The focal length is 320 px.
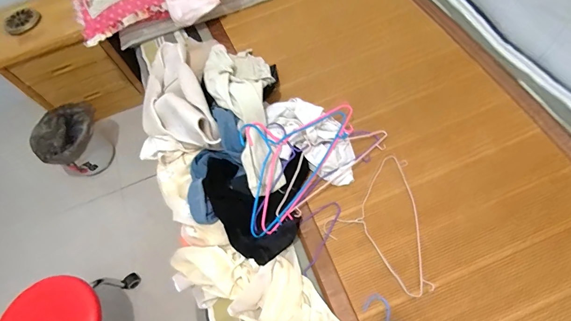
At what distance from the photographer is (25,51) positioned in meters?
1.342

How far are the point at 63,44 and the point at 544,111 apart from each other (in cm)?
181.6

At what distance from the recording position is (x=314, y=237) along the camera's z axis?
0.888 meters

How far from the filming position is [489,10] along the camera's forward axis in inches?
48.25

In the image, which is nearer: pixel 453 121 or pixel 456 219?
pixel 456 219

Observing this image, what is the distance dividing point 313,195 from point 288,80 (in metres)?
0.474

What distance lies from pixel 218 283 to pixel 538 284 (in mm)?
778

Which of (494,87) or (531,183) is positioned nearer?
(531,183)

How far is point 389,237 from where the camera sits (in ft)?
2.802

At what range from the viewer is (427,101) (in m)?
1.022

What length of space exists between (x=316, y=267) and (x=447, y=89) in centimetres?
69.7

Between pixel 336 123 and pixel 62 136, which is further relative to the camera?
pixel 62 136

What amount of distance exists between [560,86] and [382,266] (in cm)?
82.7

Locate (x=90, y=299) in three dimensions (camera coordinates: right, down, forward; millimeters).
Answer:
(-631, 449, 1045)

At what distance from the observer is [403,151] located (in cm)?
96.4

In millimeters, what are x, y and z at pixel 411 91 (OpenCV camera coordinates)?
(408, -225, 1049)

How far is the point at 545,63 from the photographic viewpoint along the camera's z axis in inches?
41.80

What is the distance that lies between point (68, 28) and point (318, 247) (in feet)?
4.601

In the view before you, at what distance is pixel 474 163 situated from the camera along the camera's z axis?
91.3cm

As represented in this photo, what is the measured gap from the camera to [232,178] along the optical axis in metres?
0.937

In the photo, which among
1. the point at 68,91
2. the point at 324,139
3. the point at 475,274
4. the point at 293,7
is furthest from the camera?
the point at 68,91

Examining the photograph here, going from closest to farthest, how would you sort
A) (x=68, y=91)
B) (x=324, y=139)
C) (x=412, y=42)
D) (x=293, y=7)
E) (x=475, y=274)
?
(x=475, y=274)
(x=324, y=139)
(x=412, y=42)
(x=293, y=7)
(x=68, y=91)

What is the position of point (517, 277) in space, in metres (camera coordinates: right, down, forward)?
(0.563, 0.283, 0.783)
